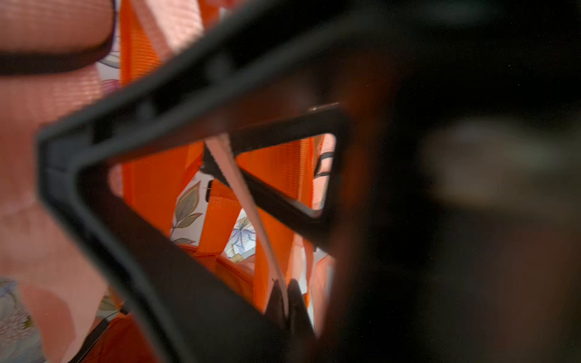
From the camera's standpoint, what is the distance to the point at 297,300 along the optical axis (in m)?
0.081

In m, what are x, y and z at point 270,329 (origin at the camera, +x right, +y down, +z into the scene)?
(-0.005, 0.041, 0.058)

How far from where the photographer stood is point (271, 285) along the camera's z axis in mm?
93

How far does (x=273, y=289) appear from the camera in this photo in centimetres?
8.6

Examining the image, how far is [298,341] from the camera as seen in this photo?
6.2cm

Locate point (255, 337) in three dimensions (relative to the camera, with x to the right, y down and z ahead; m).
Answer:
(-0.008, 0.039, 0.054)

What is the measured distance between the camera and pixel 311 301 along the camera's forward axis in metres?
0.147

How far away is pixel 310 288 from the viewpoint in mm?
146

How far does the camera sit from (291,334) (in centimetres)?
6.6

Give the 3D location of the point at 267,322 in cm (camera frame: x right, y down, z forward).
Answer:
(-0.6, 4.0, 5.9)

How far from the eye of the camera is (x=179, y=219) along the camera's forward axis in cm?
38.3

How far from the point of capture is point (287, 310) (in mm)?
81
